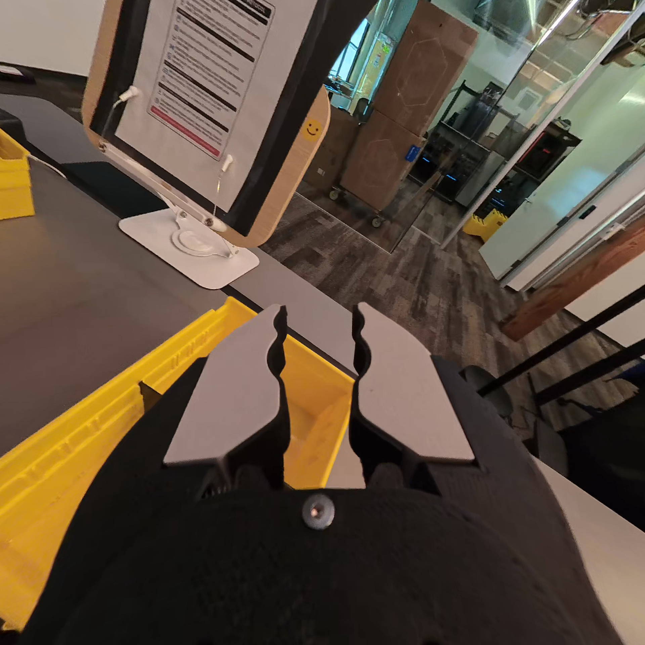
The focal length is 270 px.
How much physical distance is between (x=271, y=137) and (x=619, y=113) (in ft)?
16.00

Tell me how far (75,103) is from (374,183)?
2.62 meters

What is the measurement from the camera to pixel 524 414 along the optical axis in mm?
1912

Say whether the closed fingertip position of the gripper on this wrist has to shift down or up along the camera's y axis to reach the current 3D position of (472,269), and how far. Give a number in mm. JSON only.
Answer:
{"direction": "up", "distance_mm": 696}

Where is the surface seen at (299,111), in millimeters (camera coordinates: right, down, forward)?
(-29, -262, 336)

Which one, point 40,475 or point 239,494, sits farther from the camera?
point 40,475

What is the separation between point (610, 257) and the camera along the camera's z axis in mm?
2037

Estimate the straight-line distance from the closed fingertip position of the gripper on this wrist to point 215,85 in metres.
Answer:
0.39

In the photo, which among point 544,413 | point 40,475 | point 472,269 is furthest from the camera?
point 472,269

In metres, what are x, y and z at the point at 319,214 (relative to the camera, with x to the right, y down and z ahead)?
(-0.032, -1.099, 2.746)

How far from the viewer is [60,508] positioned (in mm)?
245

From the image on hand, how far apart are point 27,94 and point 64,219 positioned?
2721mm

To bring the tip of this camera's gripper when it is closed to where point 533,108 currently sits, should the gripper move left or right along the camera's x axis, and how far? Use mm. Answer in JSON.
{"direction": "right", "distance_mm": 3181}

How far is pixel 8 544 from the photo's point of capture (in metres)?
0.22

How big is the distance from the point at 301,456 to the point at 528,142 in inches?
153.92

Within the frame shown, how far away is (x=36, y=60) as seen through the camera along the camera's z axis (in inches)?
83.94

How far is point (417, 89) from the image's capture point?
7.546 feet

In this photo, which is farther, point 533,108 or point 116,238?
point 533,108

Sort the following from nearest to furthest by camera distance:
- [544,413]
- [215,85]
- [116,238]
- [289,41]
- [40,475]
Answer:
1. [40,475]
2. [289,41]
3. [215,85]
4. [116,238]
5. [544,413]

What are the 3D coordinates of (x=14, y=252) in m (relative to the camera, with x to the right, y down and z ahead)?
(-0.433, -0.099, 0.381)

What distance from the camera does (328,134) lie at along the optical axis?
287.8cm

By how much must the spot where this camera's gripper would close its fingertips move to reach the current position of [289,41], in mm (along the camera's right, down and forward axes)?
(-38, -321, 170)

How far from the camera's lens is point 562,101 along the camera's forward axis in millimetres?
2608

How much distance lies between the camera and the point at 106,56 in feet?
1.23

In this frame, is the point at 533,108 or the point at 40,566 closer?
the point at 40,566

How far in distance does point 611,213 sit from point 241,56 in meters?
4.17

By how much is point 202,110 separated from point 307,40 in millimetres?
159
